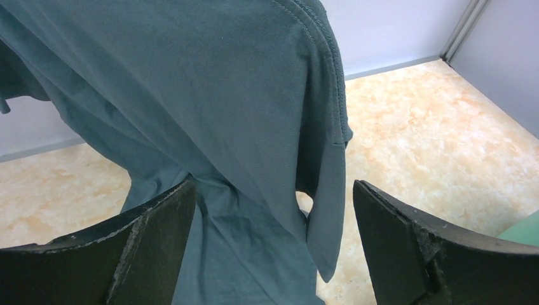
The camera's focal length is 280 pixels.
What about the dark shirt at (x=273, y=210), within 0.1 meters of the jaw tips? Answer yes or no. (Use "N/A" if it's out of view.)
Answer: no
